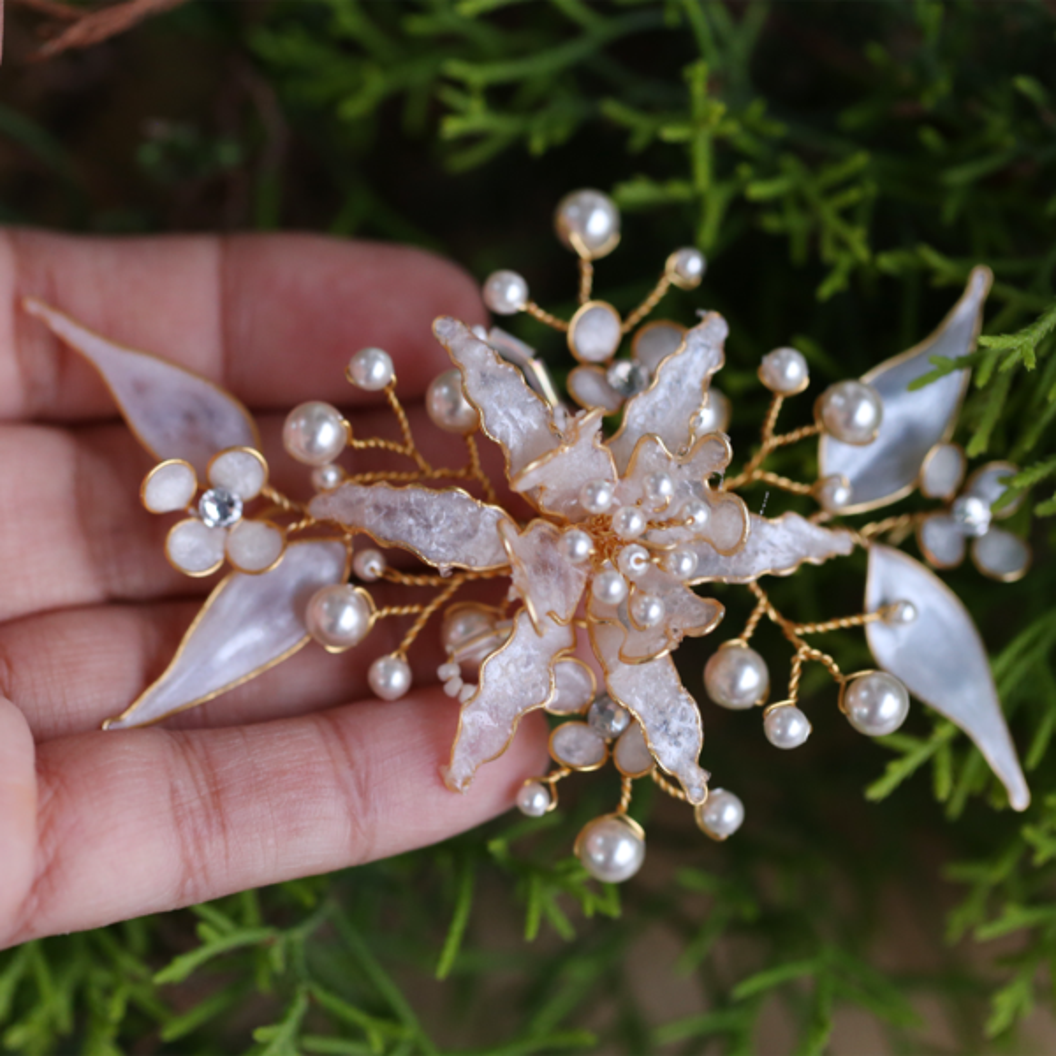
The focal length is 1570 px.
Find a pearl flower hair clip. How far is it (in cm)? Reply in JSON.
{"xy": [581, 535], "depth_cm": 13.4}
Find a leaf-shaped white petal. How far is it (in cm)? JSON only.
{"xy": [940, 657], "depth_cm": 14.3}
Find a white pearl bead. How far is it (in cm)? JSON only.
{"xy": [611, 849], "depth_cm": 13.7}
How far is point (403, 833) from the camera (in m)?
0.138
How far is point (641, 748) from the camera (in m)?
0.140
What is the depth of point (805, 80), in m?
0.173
